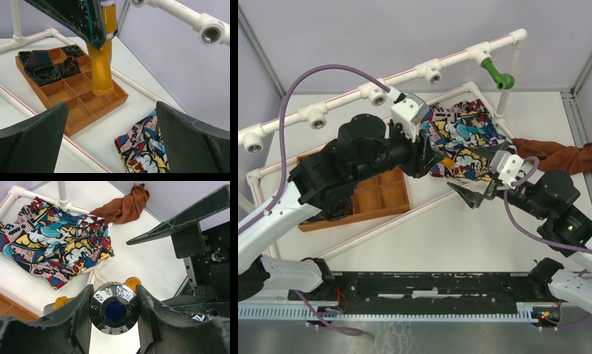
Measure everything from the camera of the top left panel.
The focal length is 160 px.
(1) how far do I still have to push forward to be even with the open threaded T-fitting at (210, 34)
Solution: 15.6 cm
(2) Check whether the open threaded T-fitting at (210, 34) lies right of the TCP. True or false?
Solution: true
